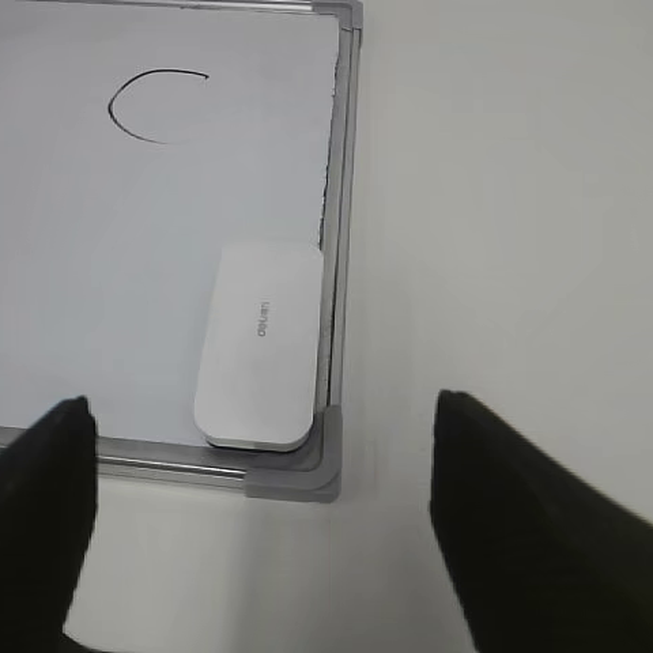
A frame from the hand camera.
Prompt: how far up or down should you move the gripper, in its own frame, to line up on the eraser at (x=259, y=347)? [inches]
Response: down by 3.7

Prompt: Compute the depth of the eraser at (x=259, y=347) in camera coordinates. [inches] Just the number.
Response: 13.8

